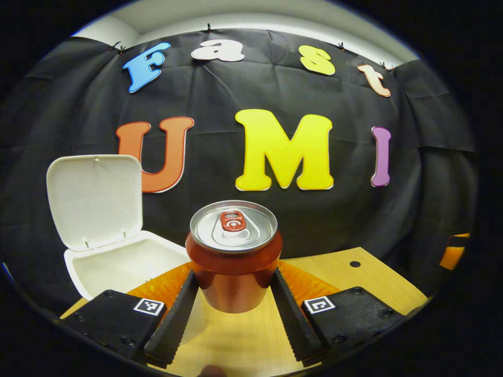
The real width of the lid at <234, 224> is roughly 5.3 cm.
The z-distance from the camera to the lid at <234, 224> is 10.2 cm.
